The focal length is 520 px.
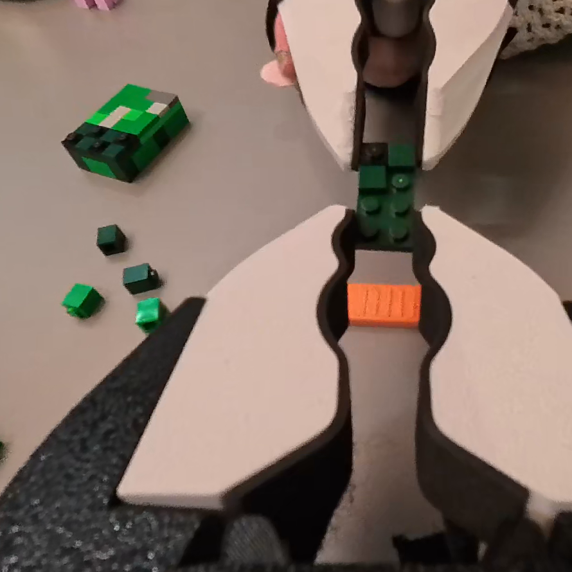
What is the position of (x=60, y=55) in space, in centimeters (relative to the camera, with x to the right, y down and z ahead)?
(-13.6, -14.4, 34.2)

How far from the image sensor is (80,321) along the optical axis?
220 mm

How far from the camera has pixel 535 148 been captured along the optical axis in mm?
217

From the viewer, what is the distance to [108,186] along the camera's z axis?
262 mm

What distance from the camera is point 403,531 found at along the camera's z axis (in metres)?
0.15

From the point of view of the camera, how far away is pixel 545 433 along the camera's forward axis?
67mm

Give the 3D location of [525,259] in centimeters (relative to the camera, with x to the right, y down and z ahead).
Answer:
(9.3, -1.0, 18.7)

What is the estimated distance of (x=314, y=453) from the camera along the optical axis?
71 millimetres

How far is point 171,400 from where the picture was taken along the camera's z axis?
0.265ft

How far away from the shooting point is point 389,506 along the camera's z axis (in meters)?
0.15

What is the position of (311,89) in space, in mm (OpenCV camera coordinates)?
(8, -57, 147)

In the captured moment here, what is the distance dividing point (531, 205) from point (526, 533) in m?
0.17

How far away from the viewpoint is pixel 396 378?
0.573 feet
